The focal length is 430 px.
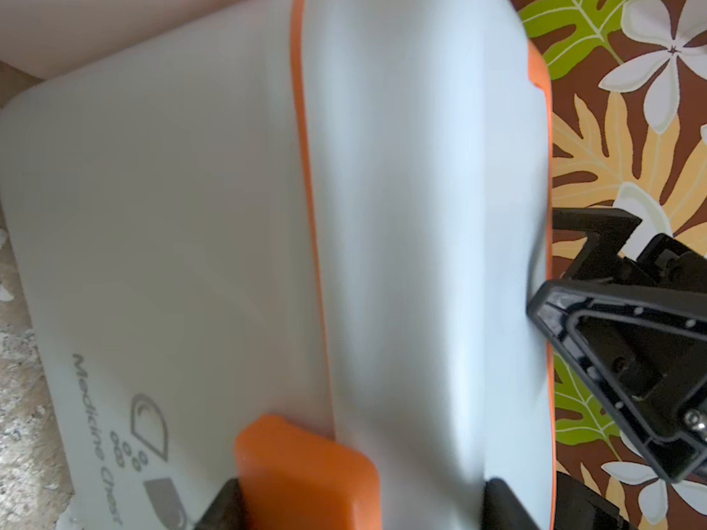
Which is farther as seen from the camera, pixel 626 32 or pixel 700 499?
pixel 700 499

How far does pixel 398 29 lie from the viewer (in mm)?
64

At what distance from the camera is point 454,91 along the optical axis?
6.5cm

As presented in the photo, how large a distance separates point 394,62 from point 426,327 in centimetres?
4.0

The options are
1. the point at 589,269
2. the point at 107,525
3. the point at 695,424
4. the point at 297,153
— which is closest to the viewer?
the point at 297,153

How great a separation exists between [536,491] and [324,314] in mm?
139

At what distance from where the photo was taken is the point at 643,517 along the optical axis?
2.014 feet

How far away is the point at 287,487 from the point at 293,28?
2.95 inches

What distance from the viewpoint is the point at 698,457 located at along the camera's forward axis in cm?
14.4

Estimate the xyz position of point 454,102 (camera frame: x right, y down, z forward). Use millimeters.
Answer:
(16, -23, 65)

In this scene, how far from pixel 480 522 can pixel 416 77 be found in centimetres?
7.7

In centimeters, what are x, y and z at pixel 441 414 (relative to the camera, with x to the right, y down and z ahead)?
(1.6, 2.5, 7.5)

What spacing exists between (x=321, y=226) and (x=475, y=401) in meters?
0.041

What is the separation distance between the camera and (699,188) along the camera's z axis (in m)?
0.485

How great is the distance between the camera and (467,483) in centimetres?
7.8

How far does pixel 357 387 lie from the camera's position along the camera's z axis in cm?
7.8

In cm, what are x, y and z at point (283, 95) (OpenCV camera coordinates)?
(-1.2, -2.7, 7.3)

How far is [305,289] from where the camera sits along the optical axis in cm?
8.1

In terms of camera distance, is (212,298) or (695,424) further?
(695,424)

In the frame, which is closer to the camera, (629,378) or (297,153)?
(297,153)

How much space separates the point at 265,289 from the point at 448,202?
0.135ft

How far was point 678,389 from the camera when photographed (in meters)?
0.148

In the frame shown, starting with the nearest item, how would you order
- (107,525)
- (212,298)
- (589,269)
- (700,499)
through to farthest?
(212,298) → (107,525) → (589,269) → (700,499)
